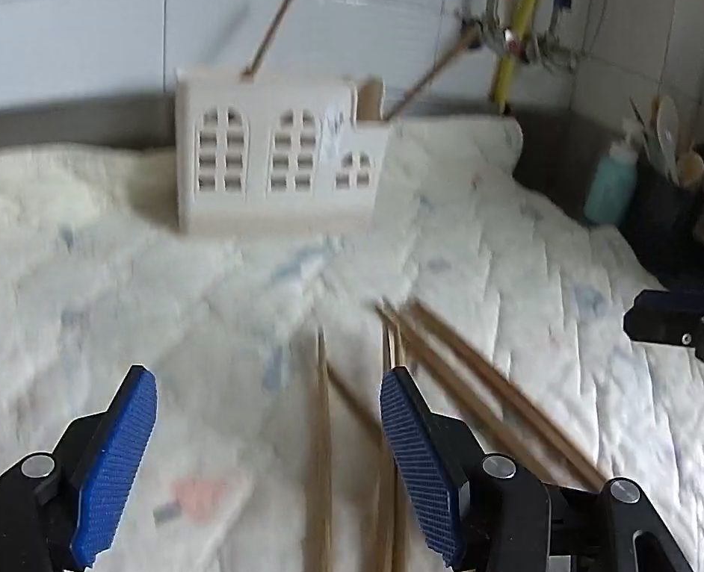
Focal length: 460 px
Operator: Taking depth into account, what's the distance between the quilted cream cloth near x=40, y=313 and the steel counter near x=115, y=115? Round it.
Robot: 8in
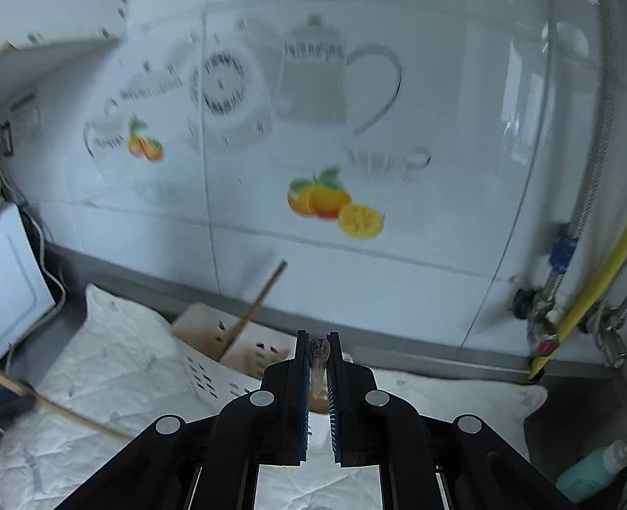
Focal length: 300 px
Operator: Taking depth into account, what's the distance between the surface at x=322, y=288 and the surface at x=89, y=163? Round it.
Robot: 16in
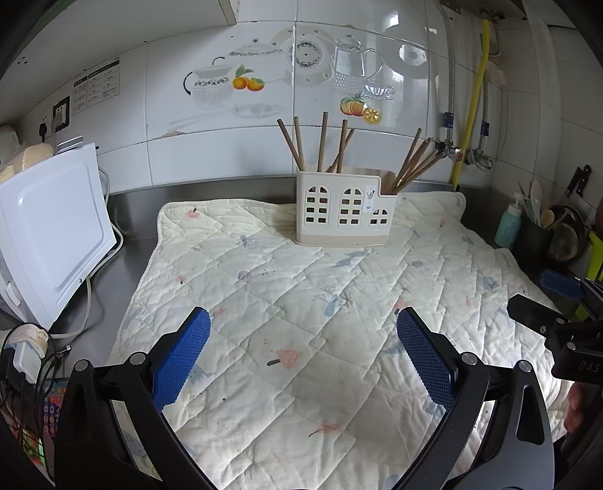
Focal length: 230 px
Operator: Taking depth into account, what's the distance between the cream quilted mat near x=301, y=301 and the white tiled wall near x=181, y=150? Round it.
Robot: 16in
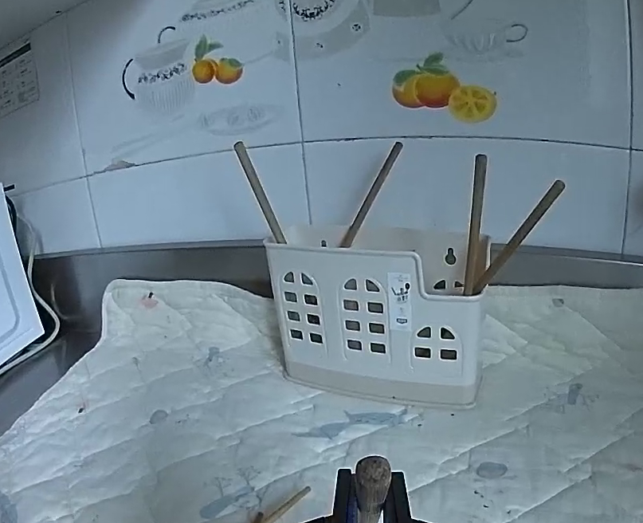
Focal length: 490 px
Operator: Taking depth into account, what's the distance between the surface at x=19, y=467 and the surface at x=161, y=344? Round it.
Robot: 10in
